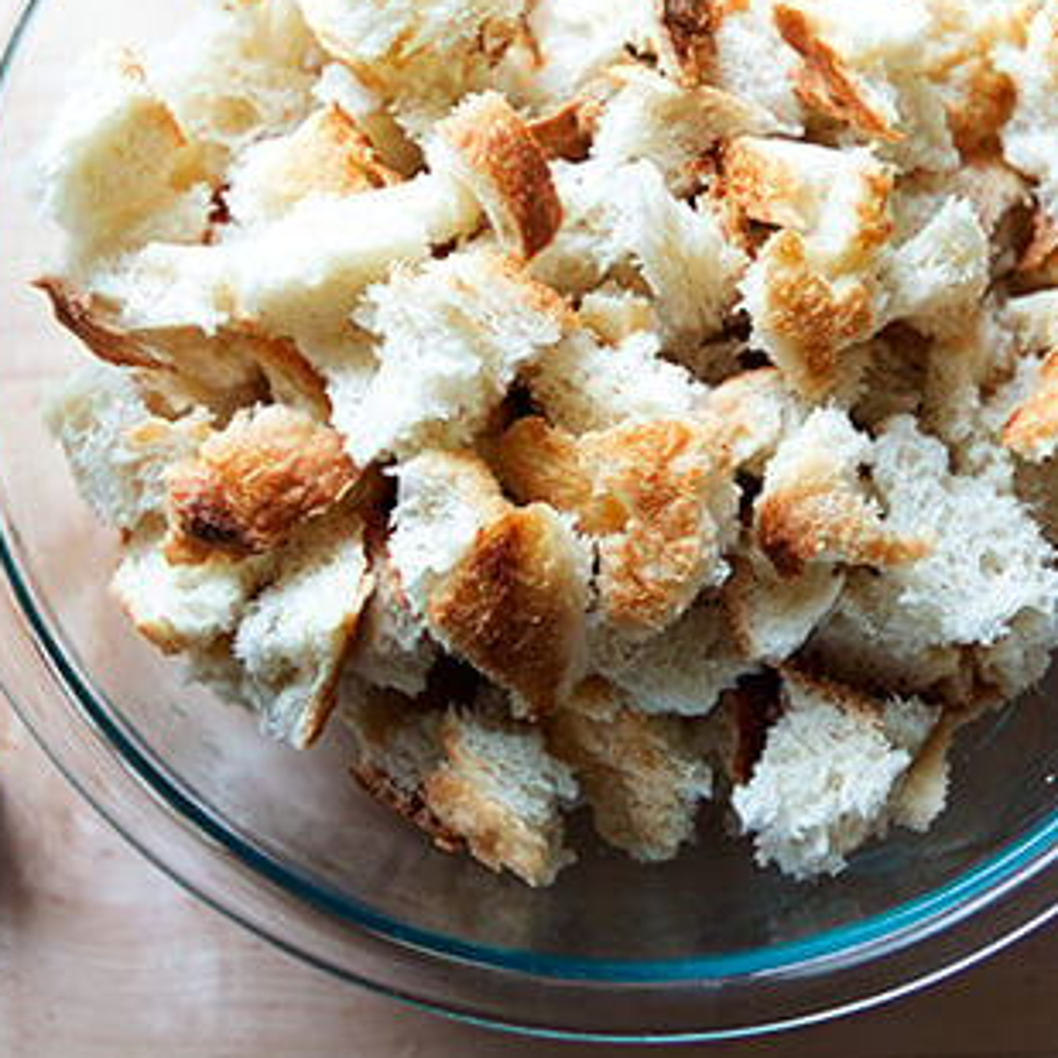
What gripper opening do I need for the torn bread cube seen at (956, 563) (m)? 0.045 m
What is the depth value of the pile of bread cubes seen at (631, 326) (m)? 0.487 m
Distance of the pile of bread cubes seen at (631, 326) relative to the torn bread cube seen at (956, 563) (m)? 0.076 m
